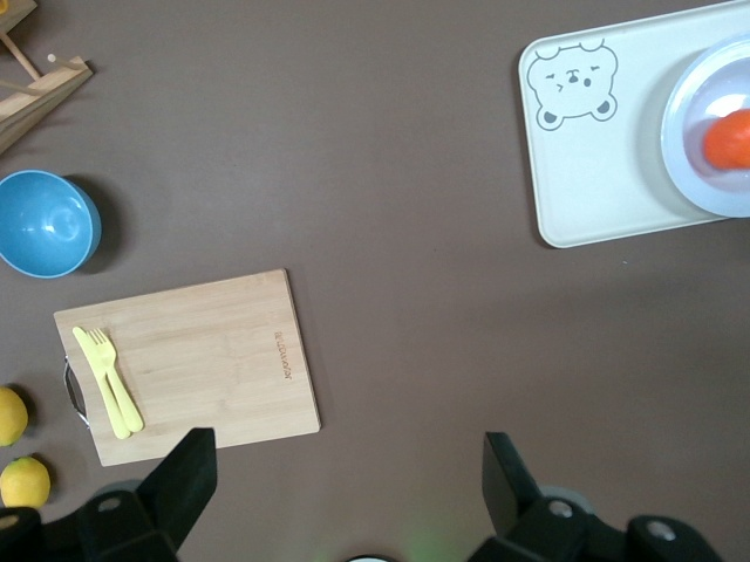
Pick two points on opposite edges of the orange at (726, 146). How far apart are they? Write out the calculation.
Actual size ≈ 6.4 cm
Endpoints: (726, 116), (726, 169)
Size in pixels = 169 - 116 = 53 px
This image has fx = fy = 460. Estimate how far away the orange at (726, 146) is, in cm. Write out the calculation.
Distance from the camera = focal length × actual size / size in pixels = 460 × 6.4 / 53 = 55.5 cm
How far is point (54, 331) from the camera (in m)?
0.64
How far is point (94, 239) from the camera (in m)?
0.58
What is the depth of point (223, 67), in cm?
58.0
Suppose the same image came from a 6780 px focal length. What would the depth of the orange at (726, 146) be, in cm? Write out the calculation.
Distance from the camera = focal length × actual size / size in pixels = 6780 × 6.4 / 53 = 818.7 cm
